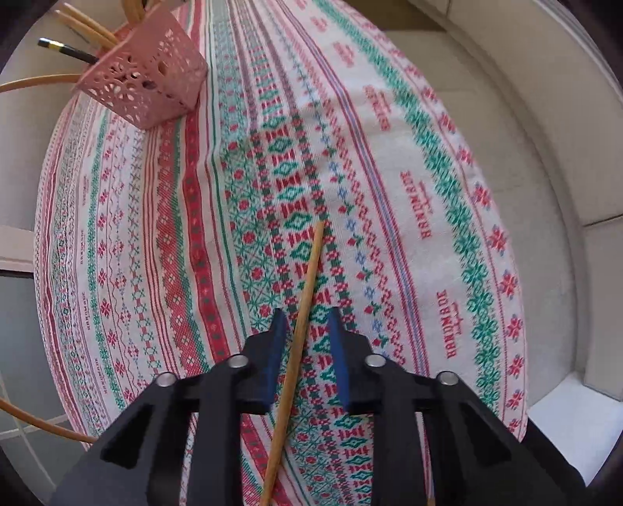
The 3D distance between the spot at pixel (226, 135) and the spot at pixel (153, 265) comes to 0.108 m.
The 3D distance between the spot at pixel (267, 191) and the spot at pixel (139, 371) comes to 0.177 m.
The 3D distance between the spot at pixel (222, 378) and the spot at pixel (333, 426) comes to 0.092 m.
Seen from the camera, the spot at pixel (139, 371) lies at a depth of 0.146 m.
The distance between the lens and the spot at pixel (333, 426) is 0.119 m.
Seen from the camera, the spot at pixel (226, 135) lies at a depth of 0.149 m.
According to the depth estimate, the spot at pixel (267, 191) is 0.140 m from the camera.
